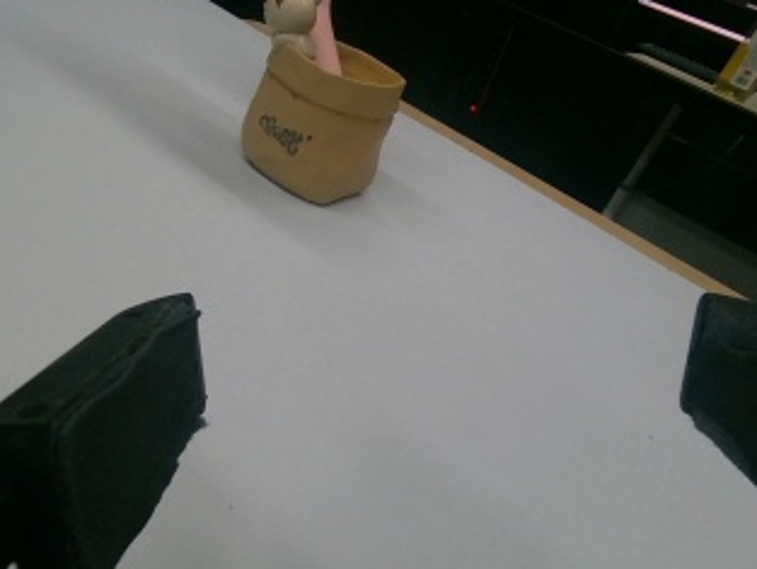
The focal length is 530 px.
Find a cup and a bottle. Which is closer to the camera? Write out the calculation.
Cup: pixel (320, 122), depth ~ 28.5 cm
Bottle: pixel (755, 54), depth ~ 107.1 cm
Depths: 28.5 < 107.1
Closer: cup
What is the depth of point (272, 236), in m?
0.27
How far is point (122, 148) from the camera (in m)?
0.29
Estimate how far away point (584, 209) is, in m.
0.53
